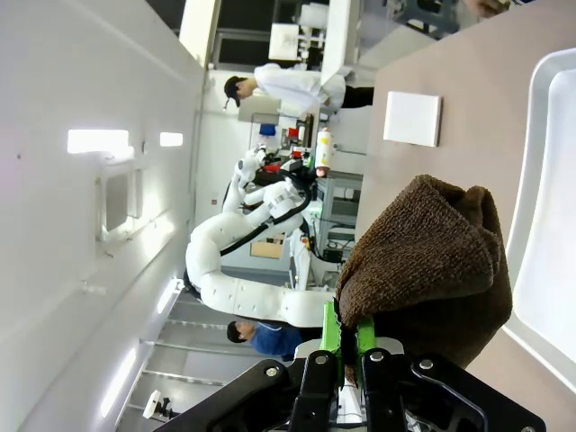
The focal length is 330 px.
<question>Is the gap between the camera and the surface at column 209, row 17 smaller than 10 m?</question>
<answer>yep</answer>
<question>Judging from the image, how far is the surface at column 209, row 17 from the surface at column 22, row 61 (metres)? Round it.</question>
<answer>about 4.3 m</answer>
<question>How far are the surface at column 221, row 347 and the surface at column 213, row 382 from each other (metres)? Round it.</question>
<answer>about 0.7 m</answer>
